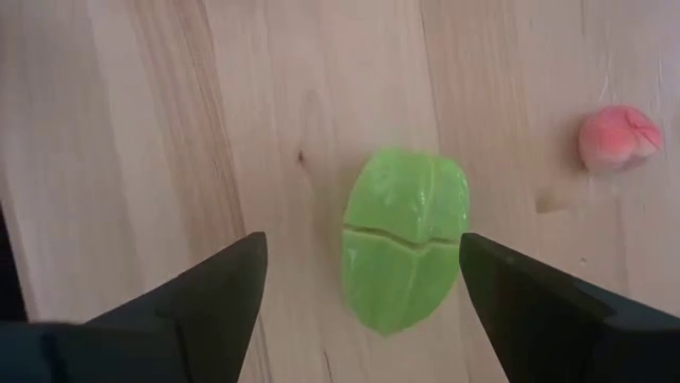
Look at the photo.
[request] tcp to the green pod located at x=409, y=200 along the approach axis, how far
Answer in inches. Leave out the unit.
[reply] 0.7
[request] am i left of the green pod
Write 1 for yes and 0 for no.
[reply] 1
